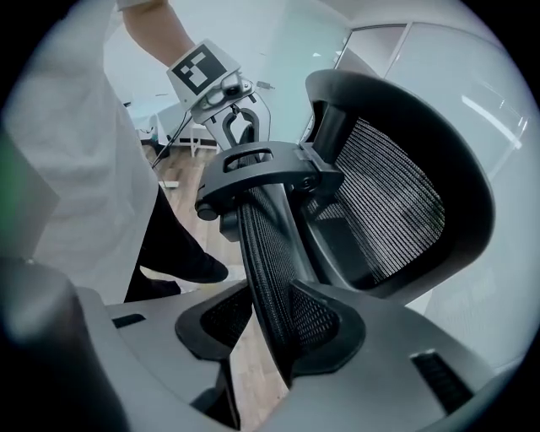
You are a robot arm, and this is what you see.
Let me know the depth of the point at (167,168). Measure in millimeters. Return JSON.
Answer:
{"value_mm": 1128}
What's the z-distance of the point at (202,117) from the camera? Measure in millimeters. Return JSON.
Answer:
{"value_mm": 158}
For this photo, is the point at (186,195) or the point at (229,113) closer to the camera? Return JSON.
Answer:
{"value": "point at (229,113)"}
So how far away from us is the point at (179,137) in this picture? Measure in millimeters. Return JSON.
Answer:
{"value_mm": 1319}
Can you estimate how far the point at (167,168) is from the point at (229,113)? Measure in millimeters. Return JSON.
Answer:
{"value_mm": 1484}
